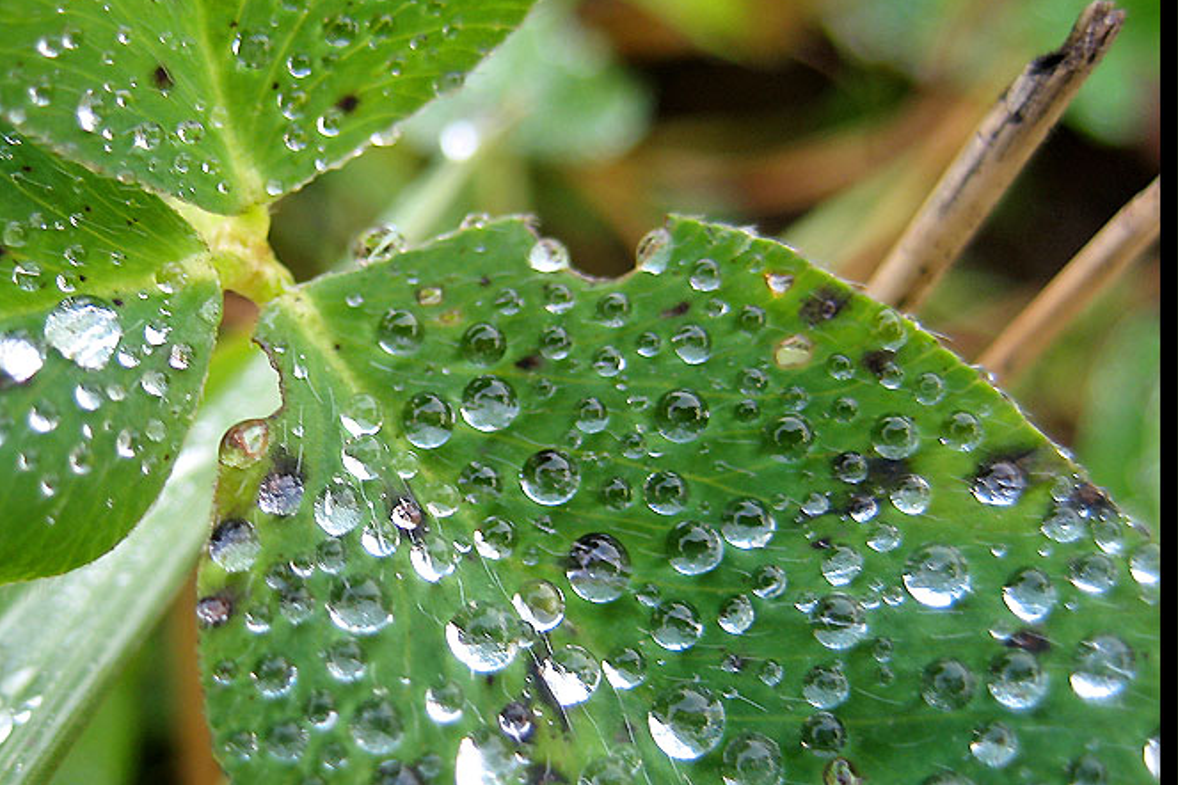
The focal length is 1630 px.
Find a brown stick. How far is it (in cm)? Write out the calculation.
Position in the image: (992, 162)
Edge pixels: (882, 301), (1113, 6)
Size in pixels = sqrt((1113 - 882)**2 + (301 - 6)**2) = 375 px
Physical size ~ 1.0 cm
Depth = focal length * physical size / size in pixels = 1630 * 1.0 / 375 = 4.3 cm
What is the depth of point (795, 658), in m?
0.037
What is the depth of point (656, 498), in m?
0.038
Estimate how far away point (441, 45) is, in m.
0.042
